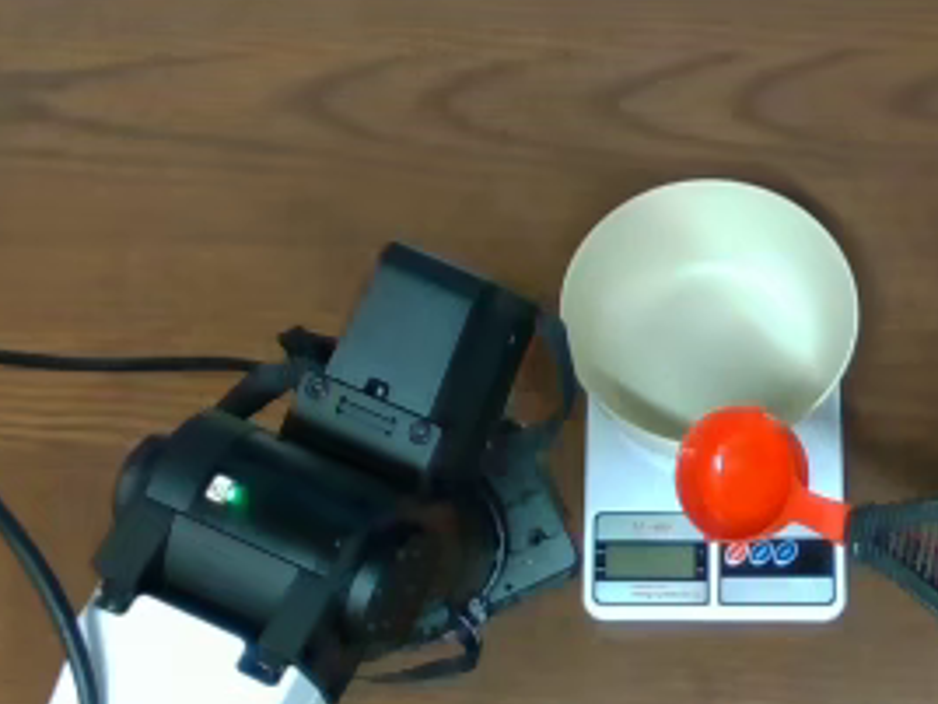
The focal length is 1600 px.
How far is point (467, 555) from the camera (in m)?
0.574
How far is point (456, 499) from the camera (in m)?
0.576
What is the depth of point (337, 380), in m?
0.506
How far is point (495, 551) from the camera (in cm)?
60.8
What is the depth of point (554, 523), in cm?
61.9
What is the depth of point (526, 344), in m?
0.536
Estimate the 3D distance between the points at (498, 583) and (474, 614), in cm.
1.6
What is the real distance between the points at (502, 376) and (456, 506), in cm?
6.1
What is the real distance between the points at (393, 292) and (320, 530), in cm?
9.5
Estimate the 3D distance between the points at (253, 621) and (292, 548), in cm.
2.3
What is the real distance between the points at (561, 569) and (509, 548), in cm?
2.3
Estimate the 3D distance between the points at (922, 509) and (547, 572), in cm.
18.3
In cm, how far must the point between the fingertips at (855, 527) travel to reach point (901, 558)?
2.8
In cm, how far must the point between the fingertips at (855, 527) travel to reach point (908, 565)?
3.3
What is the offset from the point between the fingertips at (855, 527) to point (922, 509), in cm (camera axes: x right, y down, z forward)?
2.6, -0.7, -2.3
